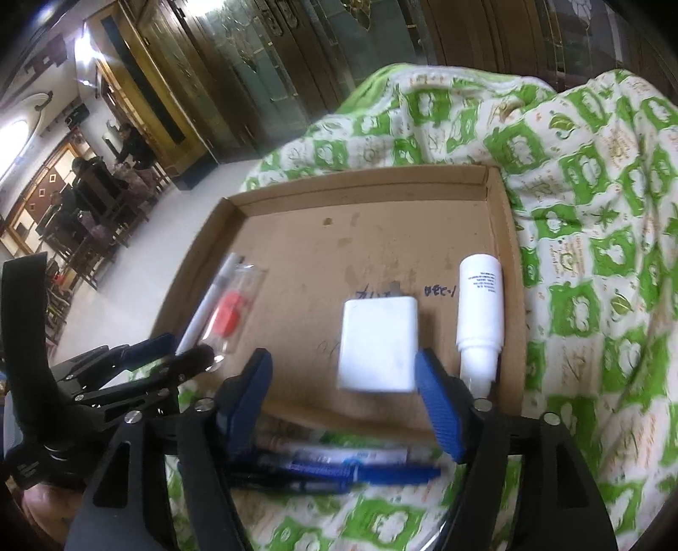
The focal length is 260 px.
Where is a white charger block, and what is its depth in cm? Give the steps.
Pixel: (379, 343)
Edges: (340, 344), (418, 344)
Apparent size = 418 - 340 = 78 px
Real size: about 4.5 cm
Depth = focal length * real size / apparent size = 260 * 4.5 / 78 = 15.0 cm
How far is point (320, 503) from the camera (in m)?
0.125
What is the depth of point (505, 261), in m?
0.147
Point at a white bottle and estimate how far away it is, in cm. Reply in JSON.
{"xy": [481, 314], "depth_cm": 13.1}
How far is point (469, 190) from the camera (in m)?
0.200
